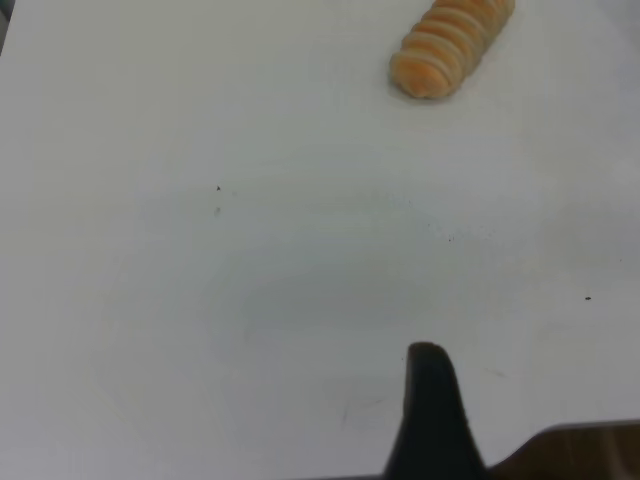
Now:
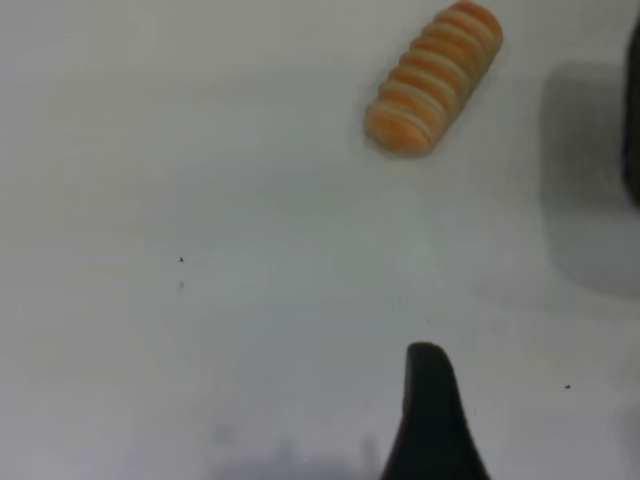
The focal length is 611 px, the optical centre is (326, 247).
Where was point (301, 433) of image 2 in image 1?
[326, 334]
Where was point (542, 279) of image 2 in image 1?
[558, 207]
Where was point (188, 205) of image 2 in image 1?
[226, 141]
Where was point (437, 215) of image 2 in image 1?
[457, 152]
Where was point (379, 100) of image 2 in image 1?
[403, 49]
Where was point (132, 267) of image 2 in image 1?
[172, 191]
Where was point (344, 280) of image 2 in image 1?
[369, 205]
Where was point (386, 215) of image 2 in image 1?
[409, 151]
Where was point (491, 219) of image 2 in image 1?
[508, 156]
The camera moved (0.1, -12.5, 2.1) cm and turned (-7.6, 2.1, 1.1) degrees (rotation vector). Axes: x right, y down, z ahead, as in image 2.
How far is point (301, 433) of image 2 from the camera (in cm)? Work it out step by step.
Match in image 1: (326, 334)
Lens distortion: small
Corrected for the turn = (326, 334) rotated by (7.6, -2.1, -1.1) degrees = (305, 253)
Shift in y = 253 − 433 = -180 px
Pixels from centre = 253 − 247 = 6 px
Depth = (focal length × move down − pixels from centre × move ahead) / shift = (611 × (-12.5) − 6 × 2.1) / (-180) = (-7637.5 − 12.6) / (-180) = -7650.1 / (-180) = 42.5 cm
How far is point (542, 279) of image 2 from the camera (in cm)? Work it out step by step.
Match in image 1: (558, 207)
Lens distortion: small
Corrected for the turn = (558, 207) rotated by (7.6, -2.1, -1.1) degrees = (535, 121)
Shift in y = 121 − 279 = -158 px
Pixels from centre = 121 − 247 = -126 px
Depth = (focal length × move down − pixels from centre × move ahead) / shift = (611 × (-12.5) − (-126) × 2.1) / (-158) = (-7637.5 − (-264.6)) / (-158) = -7372.9 / (-158) = 46.7 cm
